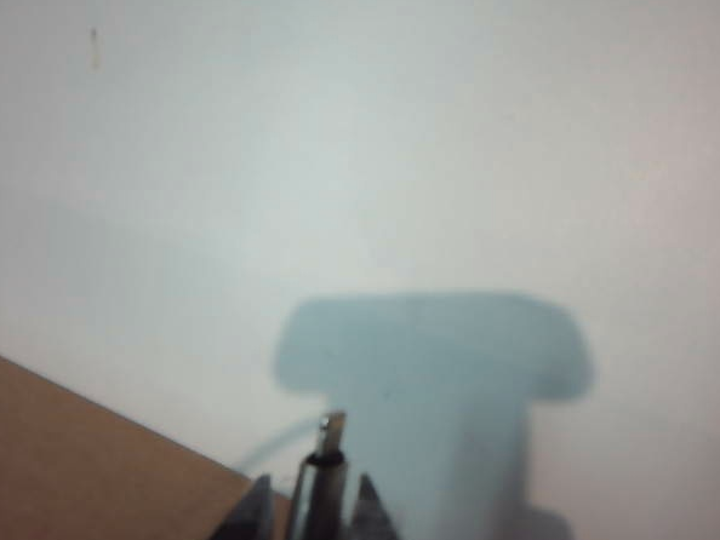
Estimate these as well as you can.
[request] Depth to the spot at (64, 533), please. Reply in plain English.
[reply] The range from the camera to the spot at (64, 533) is 4.9 inches.
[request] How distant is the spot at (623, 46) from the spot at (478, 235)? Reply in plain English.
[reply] From the spot at (478, 235) to the spot at (623, 46) it is 2.2 inches.
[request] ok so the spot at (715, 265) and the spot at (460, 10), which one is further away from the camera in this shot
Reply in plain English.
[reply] Between the spot at (460, 10) and the spot at (715, 265), the one that lies farther from the camera is the spot at (460, 10).
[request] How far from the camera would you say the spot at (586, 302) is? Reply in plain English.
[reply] As far as I can tell, the spot at (586, 302) is 5.4 inches from the camera.
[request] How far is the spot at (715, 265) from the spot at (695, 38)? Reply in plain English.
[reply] Taking depth into account, the spot at (715, 265) and the spot at (695, 38) are 2.1 inches apart.
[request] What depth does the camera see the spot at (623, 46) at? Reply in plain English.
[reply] The distance from the camera to the spot at (623, 46) is 5.3 inches.
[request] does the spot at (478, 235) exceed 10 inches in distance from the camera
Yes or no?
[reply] No
